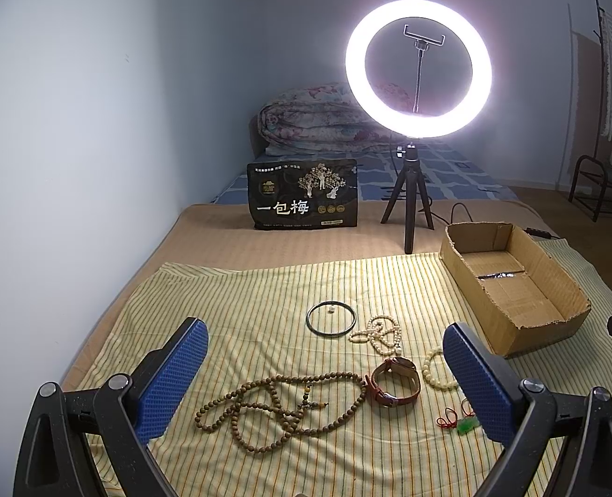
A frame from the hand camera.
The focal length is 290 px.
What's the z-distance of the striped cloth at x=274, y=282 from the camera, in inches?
18.9
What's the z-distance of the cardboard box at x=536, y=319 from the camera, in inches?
12.6
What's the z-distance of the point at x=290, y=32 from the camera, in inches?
49.9
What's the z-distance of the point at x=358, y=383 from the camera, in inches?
12.0
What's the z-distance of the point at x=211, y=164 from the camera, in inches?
34.8
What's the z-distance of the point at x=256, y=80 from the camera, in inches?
49.1
